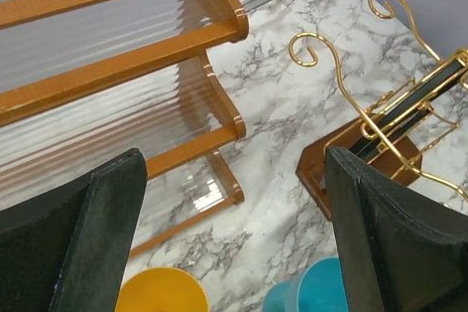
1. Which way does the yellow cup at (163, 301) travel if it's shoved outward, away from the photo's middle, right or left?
Left.
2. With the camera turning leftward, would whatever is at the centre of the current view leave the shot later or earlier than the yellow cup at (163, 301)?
Earlier.
